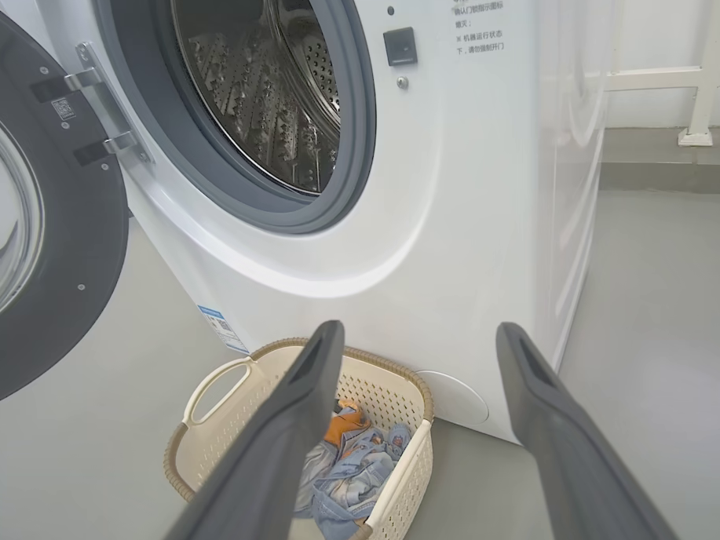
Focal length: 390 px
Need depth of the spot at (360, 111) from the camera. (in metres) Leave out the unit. 0.319
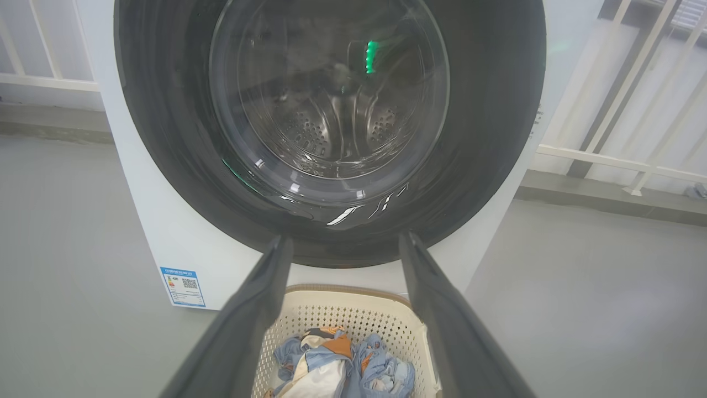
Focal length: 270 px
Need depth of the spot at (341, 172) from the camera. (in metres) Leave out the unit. 0.431
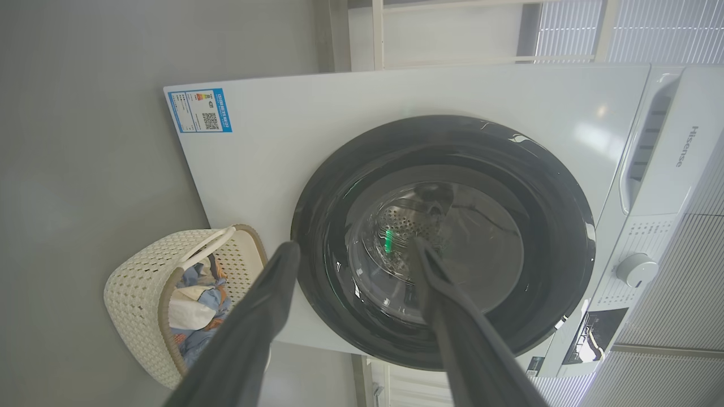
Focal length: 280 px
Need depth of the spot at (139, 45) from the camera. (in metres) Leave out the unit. 0.420
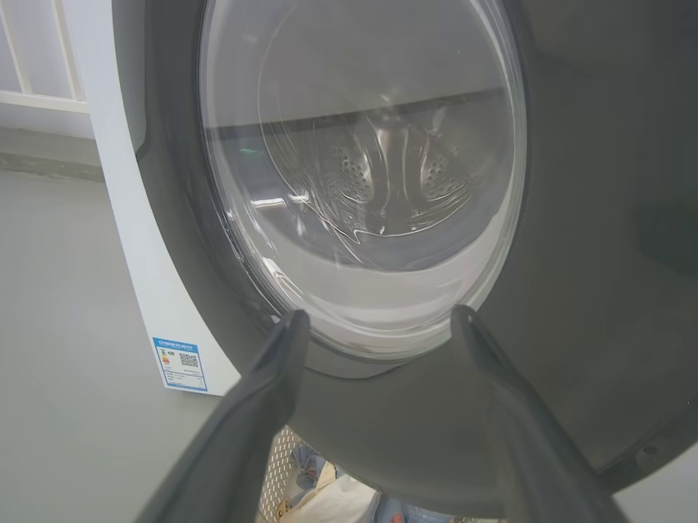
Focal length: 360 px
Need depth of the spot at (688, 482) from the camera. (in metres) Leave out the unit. 0.516
